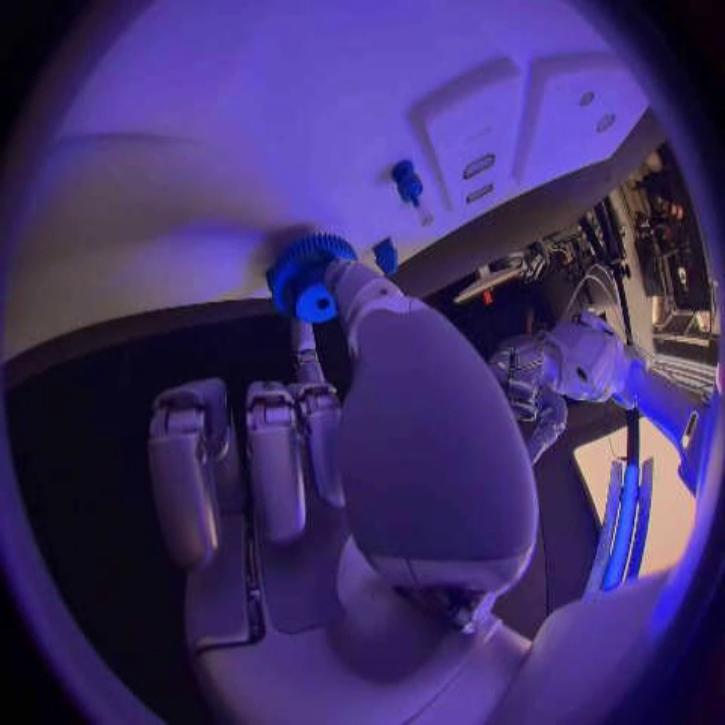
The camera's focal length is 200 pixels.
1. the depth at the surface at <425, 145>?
approximately 7.8 centimetres
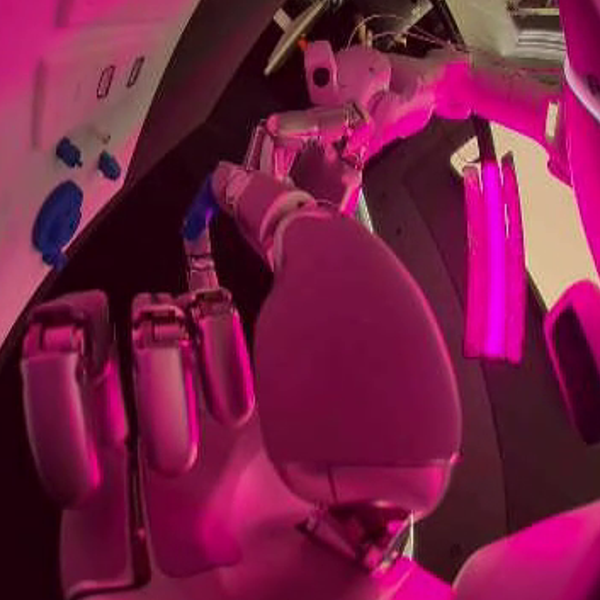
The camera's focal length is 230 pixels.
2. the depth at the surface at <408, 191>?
approximately 194.8 centimetres
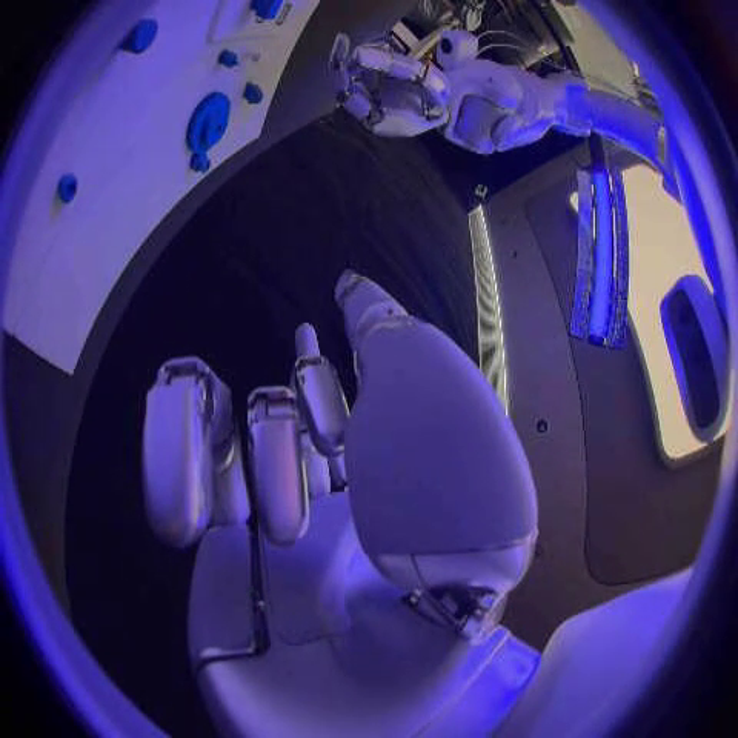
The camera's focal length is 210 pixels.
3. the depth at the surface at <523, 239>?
approximately 141.5 centimetres
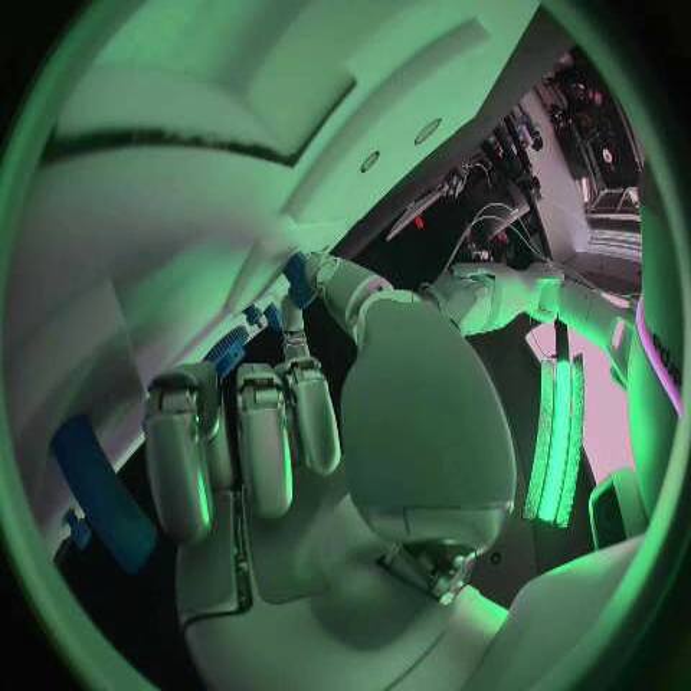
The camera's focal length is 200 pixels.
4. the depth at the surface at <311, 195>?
approximately 7.5 centimetres
